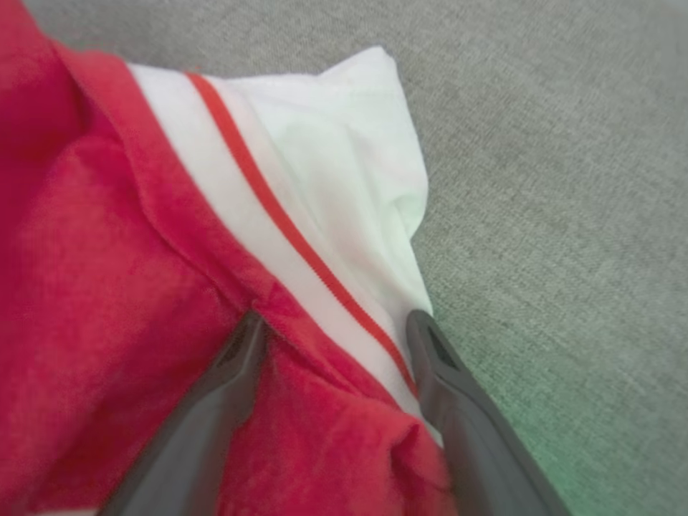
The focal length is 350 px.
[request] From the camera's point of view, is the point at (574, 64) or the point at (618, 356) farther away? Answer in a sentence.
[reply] As for the point at (618, 356) and the point at (574, 64), the farther away is the point at (574, 64).
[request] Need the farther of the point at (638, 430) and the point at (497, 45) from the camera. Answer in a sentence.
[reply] Of the point at (638, 430) and the point at (497, 45), the one with the larger depth is the point at (497, 45).
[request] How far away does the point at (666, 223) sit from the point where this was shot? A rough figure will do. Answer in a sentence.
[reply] From the lens, the point at (666, 223) is about 9 cm away.
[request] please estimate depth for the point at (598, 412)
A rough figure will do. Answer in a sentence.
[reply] The point at (598, 412) has a depth from the camera of 8 cm.
